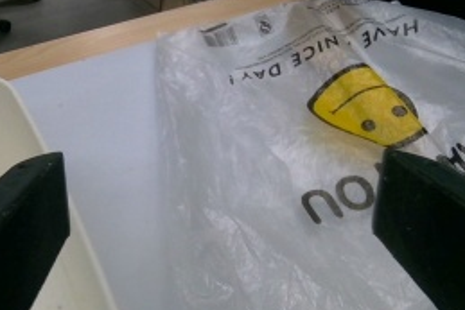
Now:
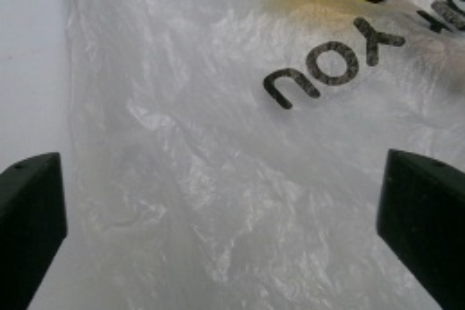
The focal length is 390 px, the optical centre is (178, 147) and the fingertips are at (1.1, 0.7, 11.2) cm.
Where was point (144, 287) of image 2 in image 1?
out of view
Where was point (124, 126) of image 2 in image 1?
[203, 226]
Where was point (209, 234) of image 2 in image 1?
out of view
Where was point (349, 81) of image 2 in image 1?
[366, 208]
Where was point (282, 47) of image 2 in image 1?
[319, 173]
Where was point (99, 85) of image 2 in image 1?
[186, 191]
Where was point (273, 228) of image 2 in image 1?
out of view
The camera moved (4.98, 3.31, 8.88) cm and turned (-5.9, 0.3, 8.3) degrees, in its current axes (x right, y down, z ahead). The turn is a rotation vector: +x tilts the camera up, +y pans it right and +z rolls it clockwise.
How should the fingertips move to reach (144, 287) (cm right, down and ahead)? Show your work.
Same point in image 1: out of view, so can't triangulate
Depth by eye ≈ 14.8 cm
Right of the camera = (x − centre x) × depth ÷ focal length = (144 − 178) × 14.8 ÷ 390 = -1.3 cm
Down from the camera = (y − centre y) × depth ÷ focal length = (287 − 147) × 14.8 ÷ 390 = 5.3 cm
Offset = (right, down, depth) − fingertips = (-1.3, 5.3, 14.8) − (1.1, 0.7, 11.2) = (-2.4, 4.6, 3.6) cm
Would closing now pinch that exact spot? no
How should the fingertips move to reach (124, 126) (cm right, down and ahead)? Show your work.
Same point in image 1: (203, 226)
Lens distortion: small
Corrected for the turn = (203, 226) rotated by (5.9, -0.3, -8.3) degrees = (209, 181)
Shift in x = 209 − 124 = 85 px
Pixels from centre = 209 − 178 = 31 px
Depth = (focal length × move right − pixels from centre × move ahead) ÷ shift = (390 × 4.98 − 31 × 8.88) ÷ 85 = (1942.2 − 275.28) ÷ 85 = 1666.92 ÷ 85 = 19.6 cm
Right of the camera = (x − centre x) × depth ÷ focal length = (124 − 178) × 19.6 ÷ 390 = -2.7 cm
Down from the camera = (y − centre y) × depth ÷ focal length = (126 − 147) × 19.6 ÷ 390 = -1.1 cm
Offset = (right, down, depth) − fingertips = (-2.7, -1.1, 19.6) − (1.1, 0.7, 11.2) = (-3.8, -1.8, 8.4) cm
Would closing now pinch that exact spot? no
